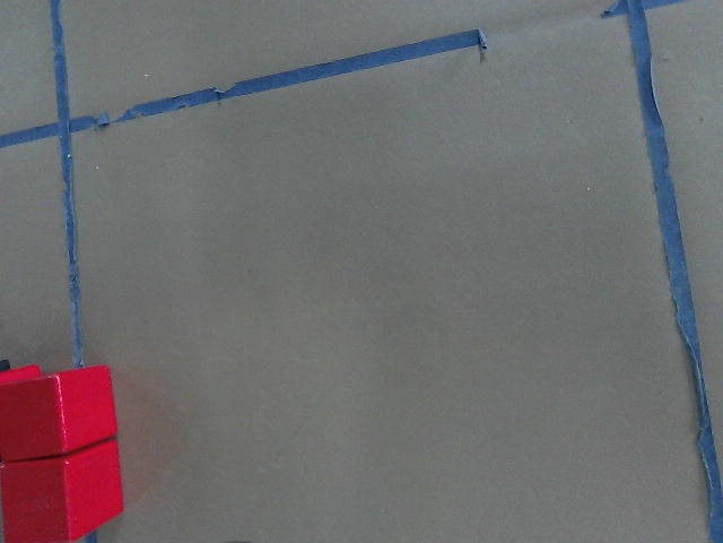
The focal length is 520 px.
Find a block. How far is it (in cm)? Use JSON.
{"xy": [59, 413], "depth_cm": 32.2}
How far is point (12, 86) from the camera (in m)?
0.404
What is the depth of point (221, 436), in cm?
35.2
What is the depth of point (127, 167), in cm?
37.9
